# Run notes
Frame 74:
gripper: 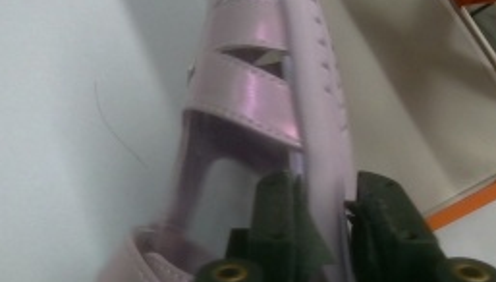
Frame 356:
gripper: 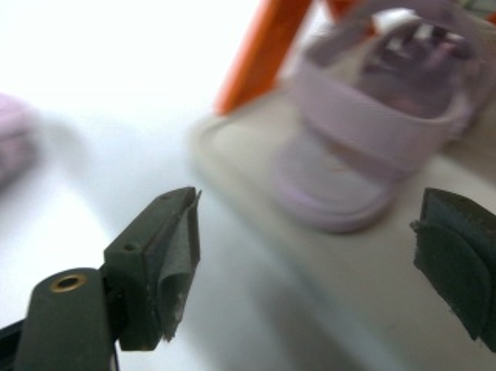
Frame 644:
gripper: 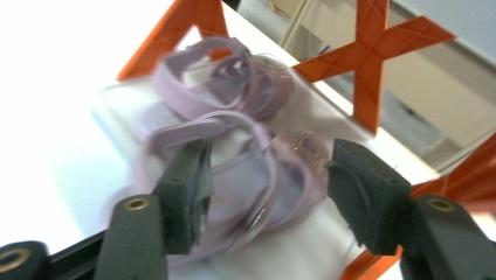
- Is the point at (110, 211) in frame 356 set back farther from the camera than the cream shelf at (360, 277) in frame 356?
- Yes
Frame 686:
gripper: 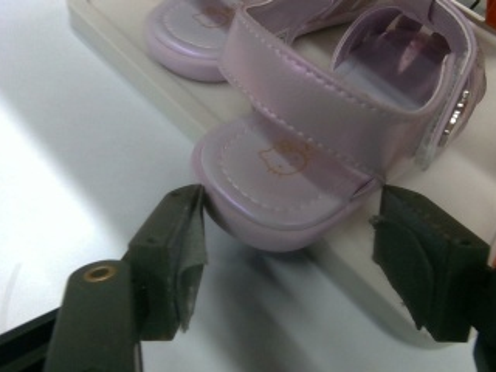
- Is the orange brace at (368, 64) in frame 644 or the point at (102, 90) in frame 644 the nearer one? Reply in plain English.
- The point at (102, 90) in frame 644 is closest.
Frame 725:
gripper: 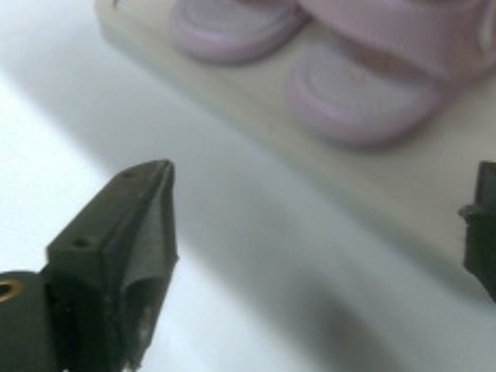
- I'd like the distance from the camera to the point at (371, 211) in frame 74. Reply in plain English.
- About 3.4 inches from the camera.
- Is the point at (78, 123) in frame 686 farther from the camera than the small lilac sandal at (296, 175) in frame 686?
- Yes
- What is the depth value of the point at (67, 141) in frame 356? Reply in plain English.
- 7.5 inches from the camera.
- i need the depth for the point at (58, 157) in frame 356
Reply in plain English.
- Close to 7.3 inches.
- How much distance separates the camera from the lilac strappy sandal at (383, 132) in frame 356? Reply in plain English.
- 4.2 inches from the camera.
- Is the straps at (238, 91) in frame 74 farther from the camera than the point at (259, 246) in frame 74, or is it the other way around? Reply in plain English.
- The straps at (238, 91) in frame 74 is more distant.
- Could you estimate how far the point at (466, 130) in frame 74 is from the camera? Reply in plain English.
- It's 11.2 inches away.
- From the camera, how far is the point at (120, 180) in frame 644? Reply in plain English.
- Close to 6.8 inches.
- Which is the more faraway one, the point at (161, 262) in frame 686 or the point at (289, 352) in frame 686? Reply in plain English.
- The point at (289, 352) in frame 686 is deeper.
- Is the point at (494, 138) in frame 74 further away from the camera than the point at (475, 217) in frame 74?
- Yes
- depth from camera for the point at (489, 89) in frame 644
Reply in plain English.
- 46.2 inches, roughly.
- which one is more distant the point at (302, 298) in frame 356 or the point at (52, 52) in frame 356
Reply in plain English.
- The point at (52, 52) in frame 356, by depth.
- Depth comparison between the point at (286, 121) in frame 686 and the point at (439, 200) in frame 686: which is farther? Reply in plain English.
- The point at (439, 200) in frame 686 sits farther back.
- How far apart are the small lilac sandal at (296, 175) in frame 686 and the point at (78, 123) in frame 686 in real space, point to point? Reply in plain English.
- About 3.9 inches apart.
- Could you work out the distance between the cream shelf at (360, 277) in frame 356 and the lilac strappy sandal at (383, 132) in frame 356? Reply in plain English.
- Estimated: 2.3 inches.
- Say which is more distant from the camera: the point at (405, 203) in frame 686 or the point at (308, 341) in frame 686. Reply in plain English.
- The point at (308, 341) in frame 686, by depth.
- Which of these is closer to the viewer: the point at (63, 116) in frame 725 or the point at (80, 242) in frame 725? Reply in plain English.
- The point at (80, 242) in frame 725 is closer.
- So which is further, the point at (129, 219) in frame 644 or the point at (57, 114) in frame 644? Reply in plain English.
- I think the point at (57, 114) in frame 644.
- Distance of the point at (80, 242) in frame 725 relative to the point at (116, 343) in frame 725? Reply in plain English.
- 0.6 inches or so.
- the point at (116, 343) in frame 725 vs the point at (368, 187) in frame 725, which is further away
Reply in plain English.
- It's the point at (368, 187) in frame 725.
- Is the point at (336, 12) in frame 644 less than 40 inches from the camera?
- No
